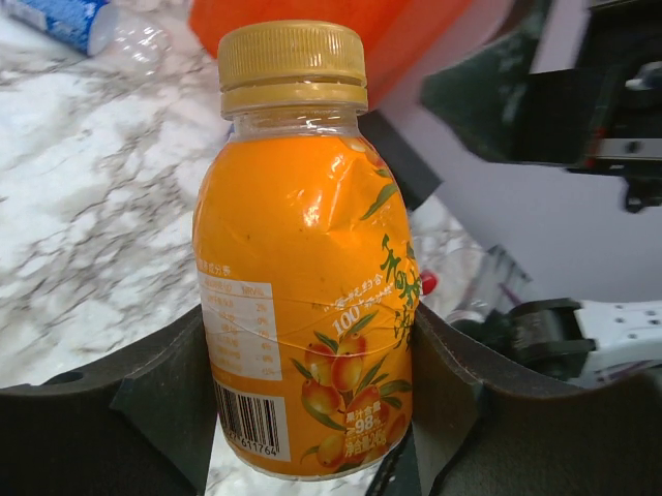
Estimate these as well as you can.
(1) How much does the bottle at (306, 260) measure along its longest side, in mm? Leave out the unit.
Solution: 112
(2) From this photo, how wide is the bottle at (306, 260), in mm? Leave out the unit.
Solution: 57
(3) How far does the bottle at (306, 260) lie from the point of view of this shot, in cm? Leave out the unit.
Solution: 9.2
